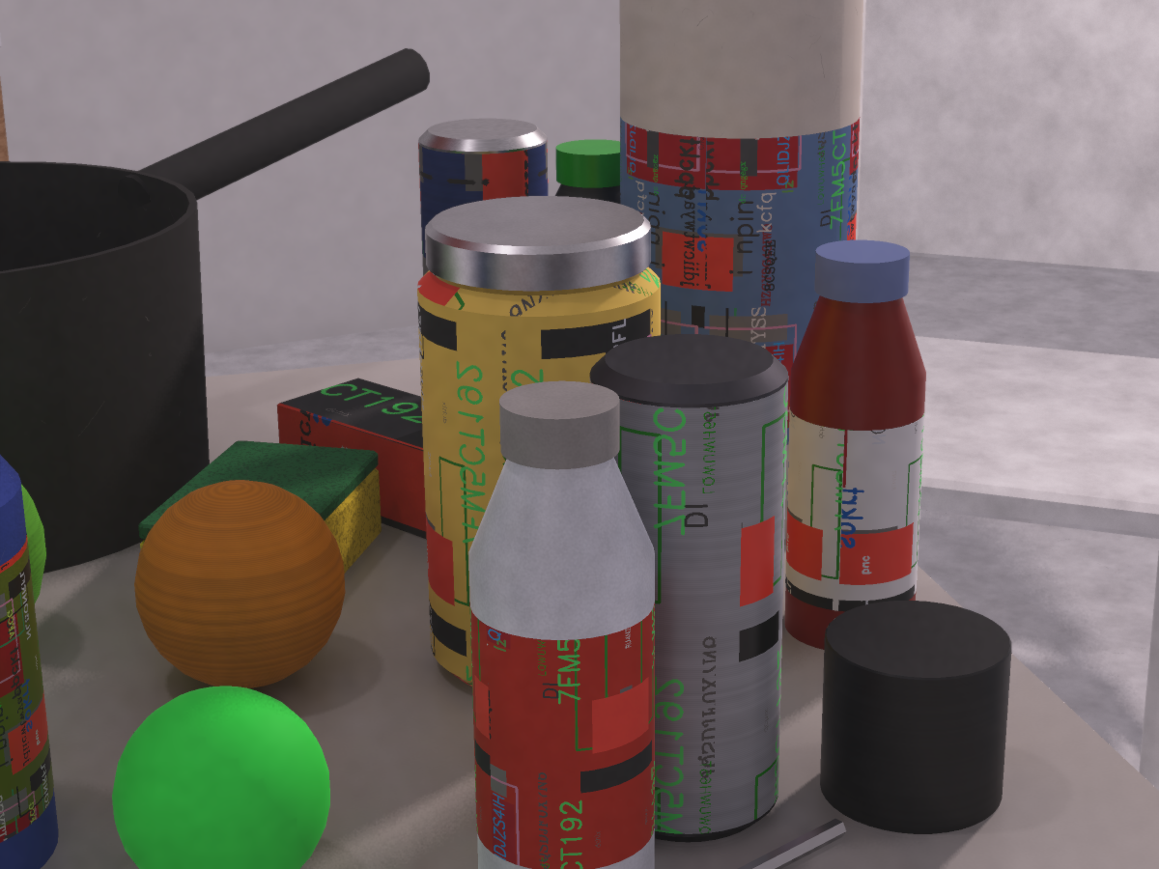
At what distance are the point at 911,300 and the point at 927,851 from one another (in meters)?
3.451

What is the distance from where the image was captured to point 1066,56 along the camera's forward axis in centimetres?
200.0

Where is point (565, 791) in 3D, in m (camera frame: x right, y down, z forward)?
(-0.004, 0.091, 0.527)

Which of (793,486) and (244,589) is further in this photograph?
(793,486)

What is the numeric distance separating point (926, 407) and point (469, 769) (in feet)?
4.515

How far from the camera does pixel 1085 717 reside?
2.339 meters

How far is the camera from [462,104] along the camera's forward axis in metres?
3.746

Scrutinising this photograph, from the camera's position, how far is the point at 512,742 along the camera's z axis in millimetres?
527

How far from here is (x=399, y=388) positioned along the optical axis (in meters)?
0.961

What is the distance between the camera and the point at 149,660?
69.0 cm

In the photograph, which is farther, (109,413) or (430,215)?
(430,215)

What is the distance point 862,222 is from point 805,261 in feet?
4.610

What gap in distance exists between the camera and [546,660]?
515mm

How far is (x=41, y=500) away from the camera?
0.751 meters

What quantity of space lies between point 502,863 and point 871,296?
224mm

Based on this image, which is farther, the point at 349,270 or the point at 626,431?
the point at 349,270

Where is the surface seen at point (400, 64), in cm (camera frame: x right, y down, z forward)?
(-8.4, -17.3, 96.7)

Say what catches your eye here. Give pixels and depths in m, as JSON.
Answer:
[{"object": "bottle", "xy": [563, 643], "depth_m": 0.513}]
